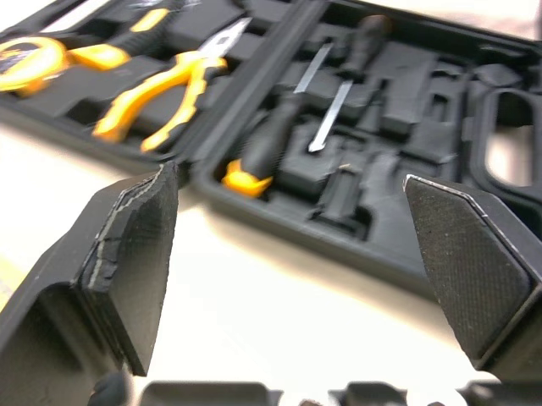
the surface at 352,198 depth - 20 cm
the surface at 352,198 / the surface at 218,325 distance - 10 cm
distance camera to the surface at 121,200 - 7 cm
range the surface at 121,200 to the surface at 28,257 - 17 cm
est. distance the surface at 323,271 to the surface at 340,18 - 23 cm
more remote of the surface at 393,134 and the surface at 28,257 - The surface at 393,134
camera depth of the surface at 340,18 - 29 cm
